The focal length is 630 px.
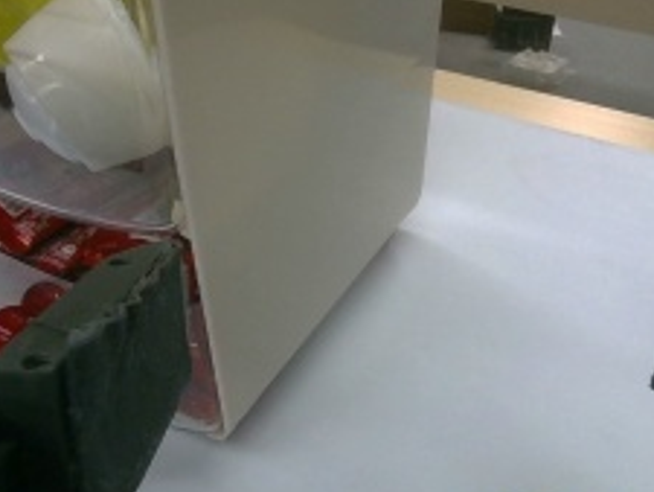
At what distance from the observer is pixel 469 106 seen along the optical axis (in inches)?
18.20

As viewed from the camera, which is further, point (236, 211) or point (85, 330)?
point (236, 211)

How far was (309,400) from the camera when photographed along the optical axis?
0.243 meters

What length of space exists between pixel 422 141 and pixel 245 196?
0.439 feet

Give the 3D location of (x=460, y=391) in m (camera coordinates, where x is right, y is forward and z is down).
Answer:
(0.052, 0.245, 0.057)

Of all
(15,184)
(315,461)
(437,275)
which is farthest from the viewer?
(437,275)

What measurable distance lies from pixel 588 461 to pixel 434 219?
146 millimetres

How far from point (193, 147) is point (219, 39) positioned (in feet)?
0.079

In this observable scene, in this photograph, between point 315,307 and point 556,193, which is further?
point 556,193

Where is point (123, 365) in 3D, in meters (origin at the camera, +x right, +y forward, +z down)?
(-0.024, 0.077, 0.014)

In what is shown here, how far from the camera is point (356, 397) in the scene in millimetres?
244

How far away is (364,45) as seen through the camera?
0.198 metres

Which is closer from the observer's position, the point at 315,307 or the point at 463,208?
the point at 315,307

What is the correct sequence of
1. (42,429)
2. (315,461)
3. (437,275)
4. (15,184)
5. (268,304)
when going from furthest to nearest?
1. (437,275)
2. (315,461)
3. (268,304)
4. (15,184)
5. (42,429)

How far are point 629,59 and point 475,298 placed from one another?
2.234 m

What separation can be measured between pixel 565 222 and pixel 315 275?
168 mm

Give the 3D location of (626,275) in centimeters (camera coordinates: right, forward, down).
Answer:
(14.5, 29.7, 1.4)

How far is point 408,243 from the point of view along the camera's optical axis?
314 millimetres

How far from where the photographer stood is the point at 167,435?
0.761 ft

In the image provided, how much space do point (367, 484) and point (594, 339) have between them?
0.120m

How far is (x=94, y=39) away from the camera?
13.9cm

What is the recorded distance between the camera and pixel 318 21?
0.554 ft

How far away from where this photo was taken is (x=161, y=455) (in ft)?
0.741
